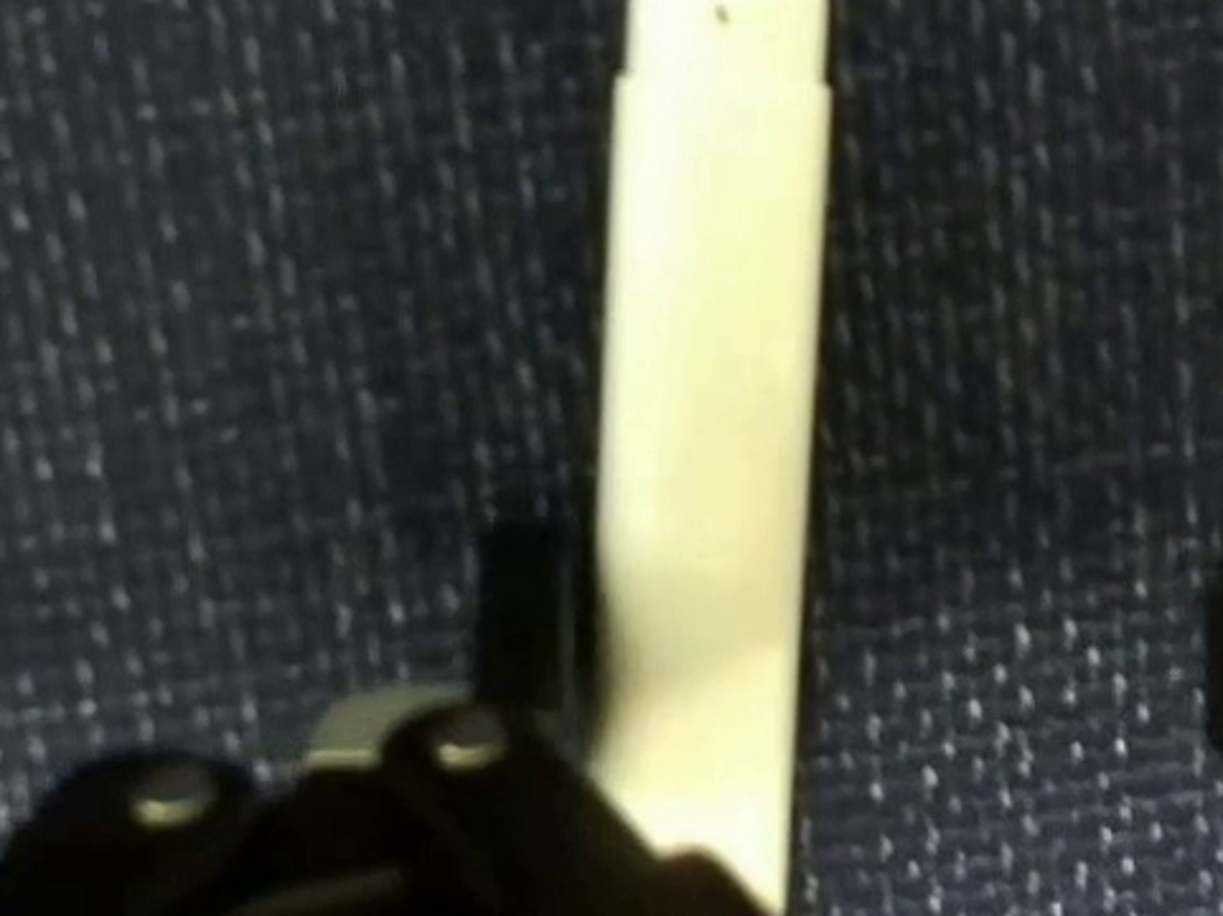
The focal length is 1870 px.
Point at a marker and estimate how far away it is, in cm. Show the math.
Pixel: (715, 390)
Edges: (598, 437), (811, 447)
Span in pixels = √((811 − 598)² + (447 − 437)²) = 213 px
Physical span ≈ 1.7 cm
Distance = focal length × physical span / span in pixels = 1870 × 1.7 / 213 = 14.9 cm
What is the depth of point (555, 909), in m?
0.10
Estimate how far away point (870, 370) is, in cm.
15.5
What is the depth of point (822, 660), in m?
0.16
